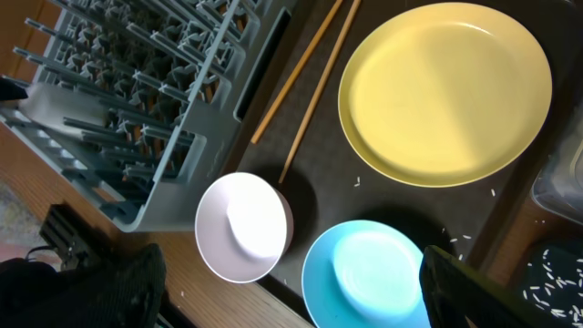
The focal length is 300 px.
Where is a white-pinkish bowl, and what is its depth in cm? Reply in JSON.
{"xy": [243, 223], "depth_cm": 37.0}
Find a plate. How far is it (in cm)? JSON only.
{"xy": [446, 91], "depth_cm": 29.8}
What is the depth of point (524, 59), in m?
0.273
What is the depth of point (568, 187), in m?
0.218
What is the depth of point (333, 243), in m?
0.303
